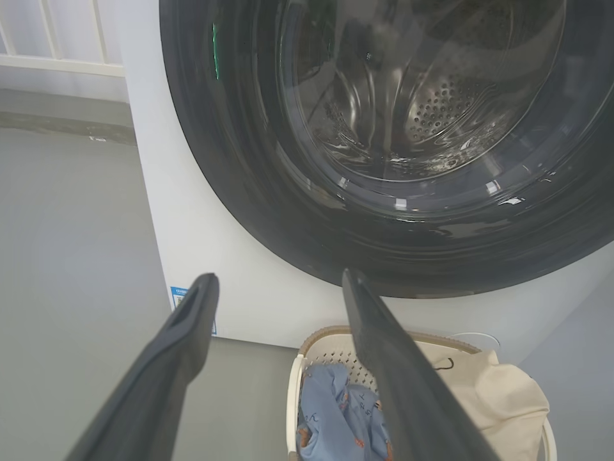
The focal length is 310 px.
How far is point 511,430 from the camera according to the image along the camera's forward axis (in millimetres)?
345

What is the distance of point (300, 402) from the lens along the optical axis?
353 mm

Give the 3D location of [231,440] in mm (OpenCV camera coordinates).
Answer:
(-102, 284, 423)

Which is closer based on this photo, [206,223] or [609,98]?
[609,98]

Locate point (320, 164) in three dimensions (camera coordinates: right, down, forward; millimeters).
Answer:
(14, -73, 348)

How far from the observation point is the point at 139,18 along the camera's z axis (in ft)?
0.830

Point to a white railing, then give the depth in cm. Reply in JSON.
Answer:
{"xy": [9, 38], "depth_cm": 93.1}

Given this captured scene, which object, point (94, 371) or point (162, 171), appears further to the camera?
point (94, 371)

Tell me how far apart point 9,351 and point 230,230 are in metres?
0.431

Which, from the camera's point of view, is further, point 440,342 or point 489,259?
point 440,342

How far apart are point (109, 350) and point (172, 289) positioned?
0.164 metres

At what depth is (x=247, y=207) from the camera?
0.332 m

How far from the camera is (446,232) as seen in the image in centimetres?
35.7

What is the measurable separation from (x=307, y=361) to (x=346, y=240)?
0.568 ft

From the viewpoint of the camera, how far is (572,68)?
0.930ft

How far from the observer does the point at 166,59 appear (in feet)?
0.821

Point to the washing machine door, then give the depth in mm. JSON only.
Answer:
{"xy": [238, 159], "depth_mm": 307}

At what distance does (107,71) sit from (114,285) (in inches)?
31.85

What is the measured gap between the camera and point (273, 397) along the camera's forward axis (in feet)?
1.563
